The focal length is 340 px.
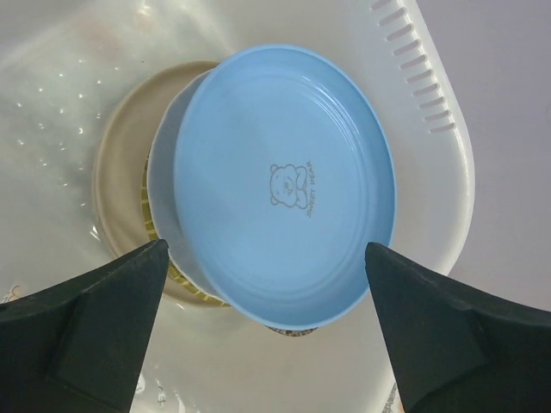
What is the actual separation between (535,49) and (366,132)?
138mm

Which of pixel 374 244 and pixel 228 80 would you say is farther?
pixel 228 80

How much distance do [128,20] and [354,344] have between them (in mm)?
310

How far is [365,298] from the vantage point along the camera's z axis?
11.13 inches

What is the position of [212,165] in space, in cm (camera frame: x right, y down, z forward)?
(-3.6, -2.8, 21.6)

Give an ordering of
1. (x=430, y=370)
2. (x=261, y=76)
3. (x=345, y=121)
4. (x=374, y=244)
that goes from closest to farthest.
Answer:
(x=430, y=370)
(x=374, y=244)
(x=261, y=76)
(x=345, y=121)

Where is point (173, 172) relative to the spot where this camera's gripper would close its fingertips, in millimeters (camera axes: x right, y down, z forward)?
(-56, -40, 53)

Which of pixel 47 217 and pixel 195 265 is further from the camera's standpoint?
pixel 47 217

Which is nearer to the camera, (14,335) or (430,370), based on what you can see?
(14,335)

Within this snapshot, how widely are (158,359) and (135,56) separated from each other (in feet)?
0.83

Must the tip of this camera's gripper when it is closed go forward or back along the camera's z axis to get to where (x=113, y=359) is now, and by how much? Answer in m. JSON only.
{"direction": "back", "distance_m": 0.049}

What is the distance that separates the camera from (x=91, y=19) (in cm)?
25.2

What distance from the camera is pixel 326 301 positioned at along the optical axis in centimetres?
25.4

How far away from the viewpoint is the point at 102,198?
9.41 inches

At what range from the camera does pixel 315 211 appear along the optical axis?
0.869ft

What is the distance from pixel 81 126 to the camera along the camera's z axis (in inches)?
9.87

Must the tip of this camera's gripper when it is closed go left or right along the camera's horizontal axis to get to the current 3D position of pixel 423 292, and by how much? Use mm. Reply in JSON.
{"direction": "right", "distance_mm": 45}

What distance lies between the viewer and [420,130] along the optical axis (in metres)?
0.27

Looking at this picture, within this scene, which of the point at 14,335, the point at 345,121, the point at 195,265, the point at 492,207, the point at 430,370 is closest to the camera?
the point at 14,335

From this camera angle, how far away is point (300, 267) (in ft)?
0.84

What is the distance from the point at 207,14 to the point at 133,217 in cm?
19.2

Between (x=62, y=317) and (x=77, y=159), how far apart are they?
0.21 metres

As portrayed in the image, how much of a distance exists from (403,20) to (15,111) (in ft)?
0.89

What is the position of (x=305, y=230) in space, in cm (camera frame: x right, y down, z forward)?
(2.8, 1.6, 25.9)

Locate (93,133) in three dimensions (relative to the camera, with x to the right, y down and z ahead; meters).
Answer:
(-0.133, -0.058, 0.255)

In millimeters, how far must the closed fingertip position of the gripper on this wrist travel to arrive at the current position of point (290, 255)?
104

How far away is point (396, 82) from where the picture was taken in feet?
0.84
